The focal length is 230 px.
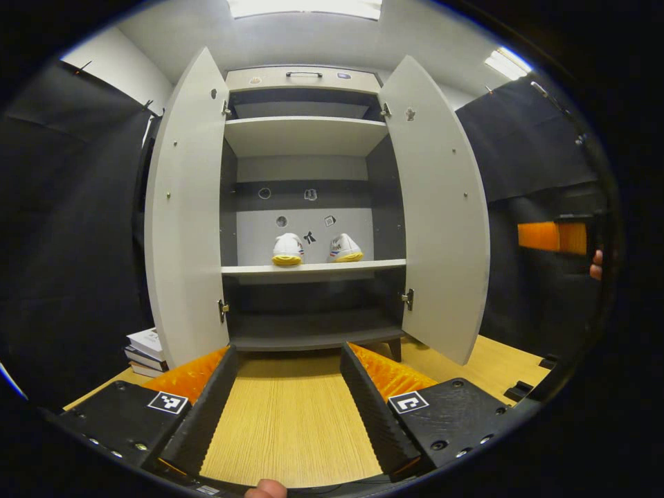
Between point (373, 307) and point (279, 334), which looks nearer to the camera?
point (279, 334)

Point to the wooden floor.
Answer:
(286, 429)

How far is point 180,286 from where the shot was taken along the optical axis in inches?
10.54

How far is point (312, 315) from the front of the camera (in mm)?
731

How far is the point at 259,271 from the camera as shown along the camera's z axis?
44.6 centimetres

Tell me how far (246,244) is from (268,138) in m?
0.40

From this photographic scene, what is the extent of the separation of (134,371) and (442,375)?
0.84 m

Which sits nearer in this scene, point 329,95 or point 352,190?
point 329,95

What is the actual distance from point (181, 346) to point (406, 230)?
537 millimetres

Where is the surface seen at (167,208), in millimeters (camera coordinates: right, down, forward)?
(-216, -65, 233)

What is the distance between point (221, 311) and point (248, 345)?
0.416ft

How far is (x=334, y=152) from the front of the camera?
2.227 feet

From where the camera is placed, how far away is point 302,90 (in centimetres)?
50.0

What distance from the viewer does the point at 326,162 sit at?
0.73 m

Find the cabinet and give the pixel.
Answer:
(304, 79)

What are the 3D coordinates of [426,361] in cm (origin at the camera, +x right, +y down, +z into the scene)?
(28.6, 35.4, 52.0)

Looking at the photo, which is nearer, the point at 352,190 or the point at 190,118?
the point at 190,118

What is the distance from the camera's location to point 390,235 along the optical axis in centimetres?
63.2

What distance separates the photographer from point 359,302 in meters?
0.84
